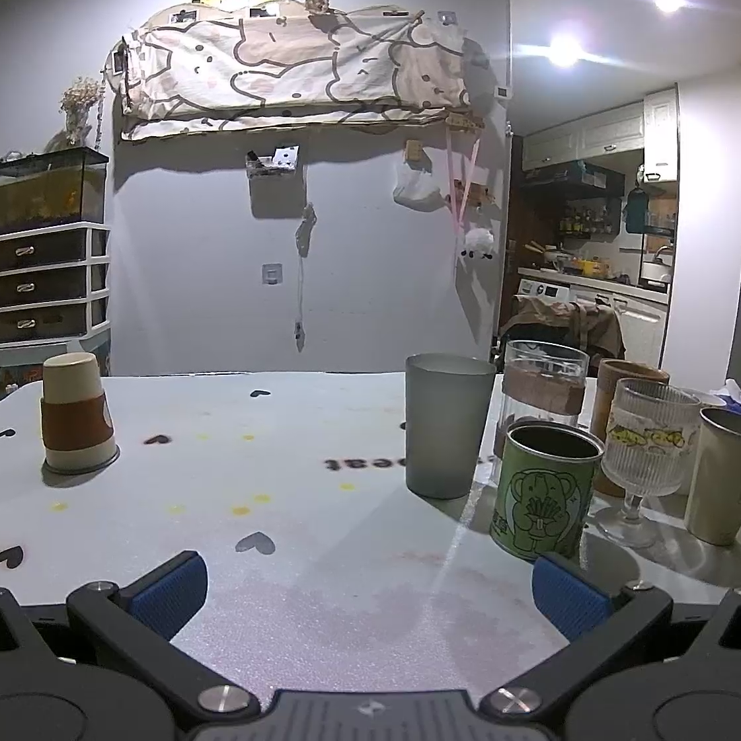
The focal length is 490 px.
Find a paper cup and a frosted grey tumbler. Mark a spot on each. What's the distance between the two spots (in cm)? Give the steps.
Paper cup: pixel (75, 416), depth ≈ 39.9 cm
Frosted grey tumbler: pixel (445, 389), depth ≈ 37.3 cm
Difference in the image plane ≈ 33.2 cm
Depth difference = 39.9 - 37.3 = 2.6 cm
Total distance = √(difference in the image plane² + depth difference²) = √(33.2² + 2.6²) = 33.3 cm
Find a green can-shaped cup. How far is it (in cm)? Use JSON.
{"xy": [548, 461], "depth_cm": 30.4}
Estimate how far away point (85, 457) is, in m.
0.41
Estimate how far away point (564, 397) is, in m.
0.38
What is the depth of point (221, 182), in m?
1.13
